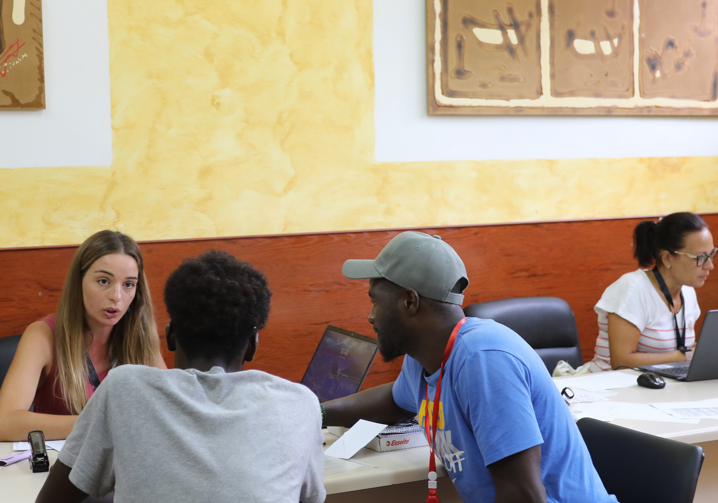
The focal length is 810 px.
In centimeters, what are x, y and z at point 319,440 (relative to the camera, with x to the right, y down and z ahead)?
(-8, 35, 150)

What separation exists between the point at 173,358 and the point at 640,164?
2575mm

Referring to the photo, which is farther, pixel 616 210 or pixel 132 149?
pixel 616 210

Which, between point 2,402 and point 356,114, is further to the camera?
point 356,114

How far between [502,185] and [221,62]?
1411 millimetres

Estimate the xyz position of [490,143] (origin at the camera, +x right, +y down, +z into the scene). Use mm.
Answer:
(597, -493, 3748)

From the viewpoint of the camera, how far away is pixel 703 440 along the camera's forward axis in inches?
85.1

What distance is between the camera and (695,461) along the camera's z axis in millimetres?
1748

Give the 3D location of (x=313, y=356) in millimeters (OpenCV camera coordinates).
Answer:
(-144, 327, 2506)

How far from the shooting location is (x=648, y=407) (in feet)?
7.81

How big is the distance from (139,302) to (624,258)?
2.54 metres

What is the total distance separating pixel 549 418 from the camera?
1.66 metres

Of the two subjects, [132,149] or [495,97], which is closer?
[132,149]

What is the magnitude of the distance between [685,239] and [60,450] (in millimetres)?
2461

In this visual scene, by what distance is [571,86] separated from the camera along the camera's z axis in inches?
152

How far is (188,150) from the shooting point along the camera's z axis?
125 inches

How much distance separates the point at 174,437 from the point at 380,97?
2442mm

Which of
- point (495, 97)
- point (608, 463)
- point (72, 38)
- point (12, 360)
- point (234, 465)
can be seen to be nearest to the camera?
point (234, 465)

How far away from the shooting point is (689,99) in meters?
4.13

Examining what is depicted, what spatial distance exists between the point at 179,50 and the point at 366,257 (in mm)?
1151

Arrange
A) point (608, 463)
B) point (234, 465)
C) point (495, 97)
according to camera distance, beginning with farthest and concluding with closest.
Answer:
point (495, 97)
point (608, 463)
point (234, 465)

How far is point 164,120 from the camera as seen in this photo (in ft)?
10.3

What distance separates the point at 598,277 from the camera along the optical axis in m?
3.97
